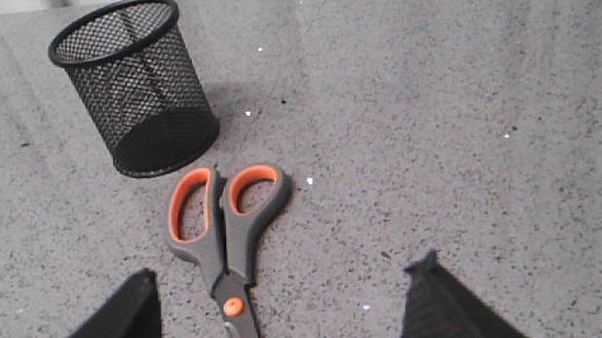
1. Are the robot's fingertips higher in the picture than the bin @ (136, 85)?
No.
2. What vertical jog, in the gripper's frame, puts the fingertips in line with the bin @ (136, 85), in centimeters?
Down 3.5 cm.
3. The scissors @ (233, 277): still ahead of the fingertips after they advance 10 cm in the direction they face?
Yes.
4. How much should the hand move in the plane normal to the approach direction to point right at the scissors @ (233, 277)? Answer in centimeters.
Left 2.6 cm, down 11.1 cm.
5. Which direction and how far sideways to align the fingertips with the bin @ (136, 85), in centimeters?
Left 9.3 cm.
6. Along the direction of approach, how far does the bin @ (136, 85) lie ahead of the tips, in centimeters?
Roughly 29.1 cm.
